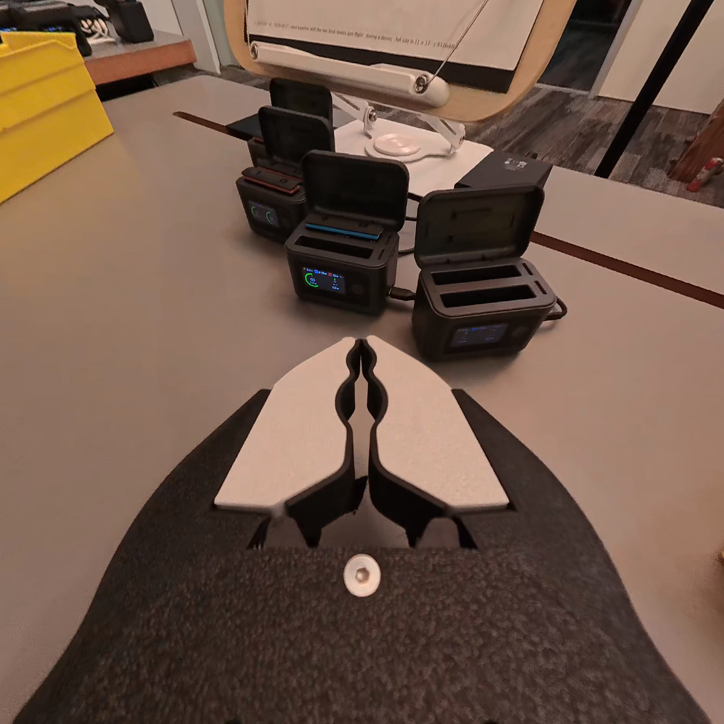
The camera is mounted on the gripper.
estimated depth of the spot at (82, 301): 25.4 cm
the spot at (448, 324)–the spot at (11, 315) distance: 33.7 cm
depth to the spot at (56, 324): 23.9 cm
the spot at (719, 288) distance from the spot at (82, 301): 52.9 cm
